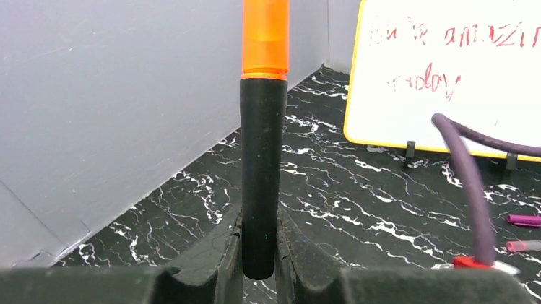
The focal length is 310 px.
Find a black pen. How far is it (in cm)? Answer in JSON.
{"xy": [263, 180], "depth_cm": 11.1}
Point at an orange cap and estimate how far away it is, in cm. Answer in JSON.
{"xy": [266, 36], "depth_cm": 9.8}
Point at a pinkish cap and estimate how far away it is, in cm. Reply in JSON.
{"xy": [525, 245], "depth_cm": 41.5}
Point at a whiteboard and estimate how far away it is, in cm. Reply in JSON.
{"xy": [469, 72], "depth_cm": 51.6}
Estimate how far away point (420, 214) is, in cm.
48.4
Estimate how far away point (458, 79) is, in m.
0.524
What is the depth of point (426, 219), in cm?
47.7
